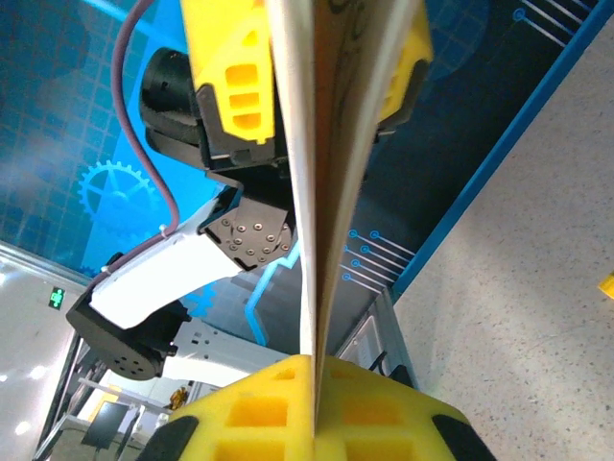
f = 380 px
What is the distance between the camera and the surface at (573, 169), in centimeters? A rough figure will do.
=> About 46 cm.
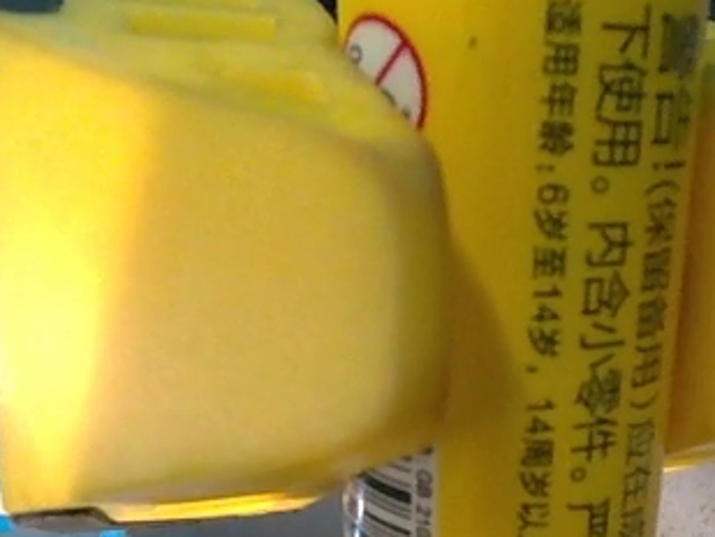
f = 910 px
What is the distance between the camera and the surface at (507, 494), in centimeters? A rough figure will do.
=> About 6 cm.
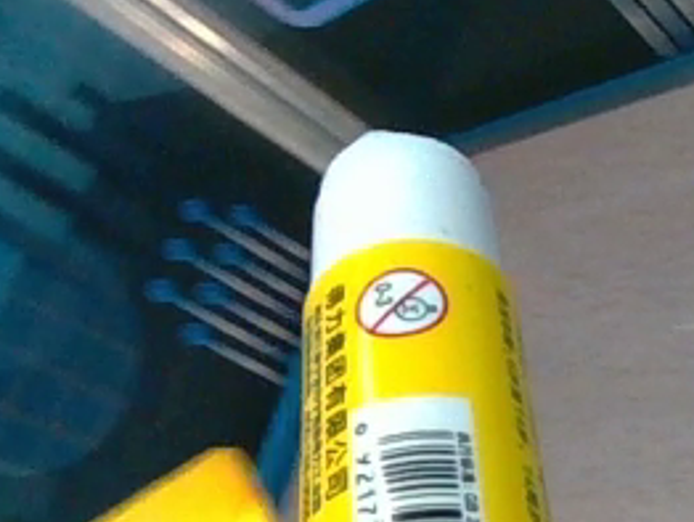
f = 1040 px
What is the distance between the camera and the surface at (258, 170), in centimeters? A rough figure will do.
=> About 90 cm.
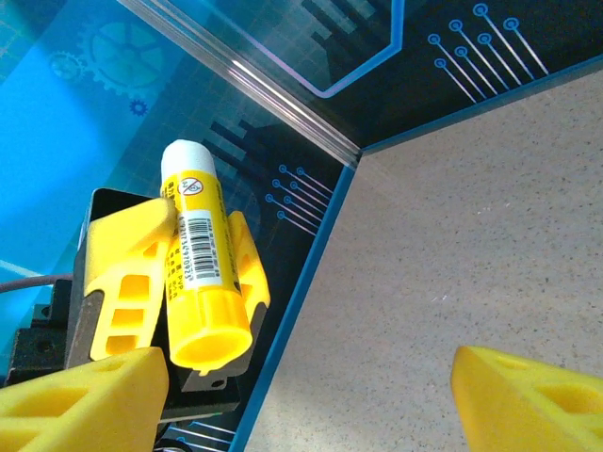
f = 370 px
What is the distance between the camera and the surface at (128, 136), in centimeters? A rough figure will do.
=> About 65 cm.
